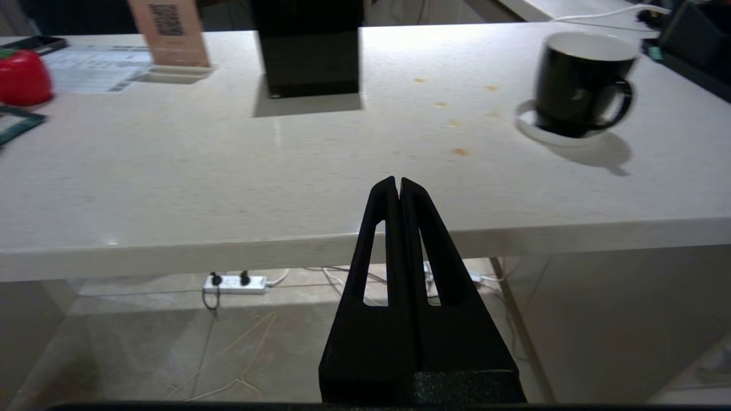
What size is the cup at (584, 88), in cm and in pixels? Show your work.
Physical size: about 11.9 cm
Endpoints: (579, 137), (591, 33)
Size in the image = sqrt((591 - 579)^2 + (137 - 33)^2) = 105 px
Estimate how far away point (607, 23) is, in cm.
77.8
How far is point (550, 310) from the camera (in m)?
0.949
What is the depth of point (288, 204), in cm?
35.5
